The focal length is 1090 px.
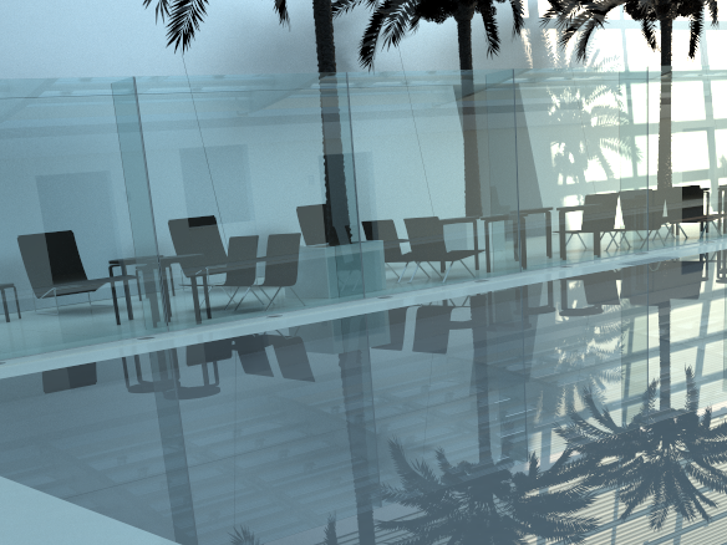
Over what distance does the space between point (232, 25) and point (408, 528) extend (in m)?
17.7

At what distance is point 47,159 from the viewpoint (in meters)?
11.4

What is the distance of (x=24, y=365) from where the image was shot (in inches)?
420

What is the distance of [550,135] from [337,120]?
3.74 m

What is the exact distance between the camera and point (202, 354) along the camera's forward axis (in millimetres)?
10477

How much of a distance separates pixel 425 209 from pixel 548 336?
5.36 meters

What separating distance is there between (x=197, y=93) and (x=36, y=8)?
7.44 metres

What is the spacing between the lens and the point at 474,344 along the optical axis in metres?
9.49

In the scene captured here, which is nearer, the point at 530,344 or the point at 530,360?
the point at 530,360

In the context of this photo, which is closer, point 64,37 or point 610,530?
point 610,530

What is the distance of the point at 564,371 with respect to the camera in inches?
305

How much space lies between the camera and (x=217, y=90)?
41.8ft

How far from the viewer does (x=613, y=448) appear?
5391mm

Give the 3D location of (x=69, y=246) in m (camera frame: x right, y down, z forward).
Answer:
(-3.05, -0.26, 11.55)

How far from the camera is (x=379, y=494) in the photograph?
4892 millimetres

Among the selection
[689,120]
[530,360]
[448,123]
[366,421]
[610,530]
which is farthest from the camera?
[689,120]

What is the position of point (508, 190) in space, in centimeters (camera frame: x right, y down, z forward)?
(197, -105, 1564)

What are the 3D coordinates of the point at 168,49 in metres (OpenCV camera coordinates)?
(-3.37, -3.73, 20.12)

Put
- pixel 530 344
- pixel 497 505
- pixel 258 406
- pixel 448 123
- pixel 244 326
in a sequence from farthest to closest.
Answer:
pixel 448 123, pixel 244 326, pixel 530 344, pixel 258 406, pixel 497 505

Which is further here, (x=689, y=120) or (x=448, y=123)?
(x=689, y=120)

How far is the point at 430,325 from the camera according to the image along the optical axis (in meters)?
11.1

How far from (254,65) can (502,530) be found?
58.2ft

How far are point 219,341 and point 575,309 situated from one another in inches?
143
